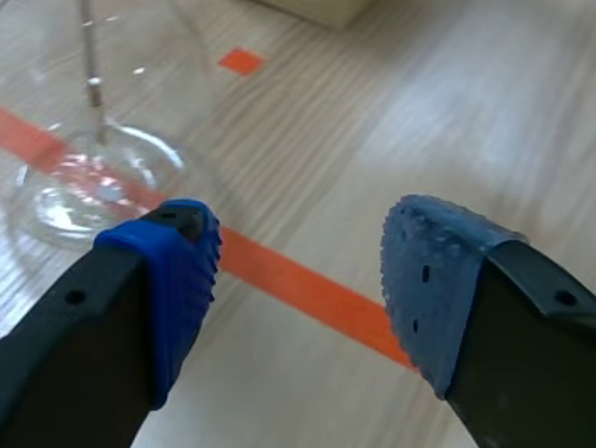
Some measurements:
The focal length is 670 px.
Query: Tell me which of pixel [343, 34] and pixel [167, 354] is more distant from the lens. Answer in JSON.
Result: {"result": "pixel [343, 34]"}
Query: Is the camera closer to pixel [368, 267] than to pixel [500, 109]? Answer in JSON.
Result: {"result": true}
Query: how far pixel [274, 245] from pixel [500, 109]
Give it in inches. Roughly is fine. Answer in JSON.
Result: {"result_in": 6}
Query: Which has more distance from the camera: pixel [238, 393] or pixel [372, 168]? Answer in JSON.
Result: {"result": "pixel [372, 168]"}
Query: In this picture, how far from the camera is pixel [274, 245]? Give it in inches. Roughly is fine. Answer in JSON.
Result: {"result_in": 11}
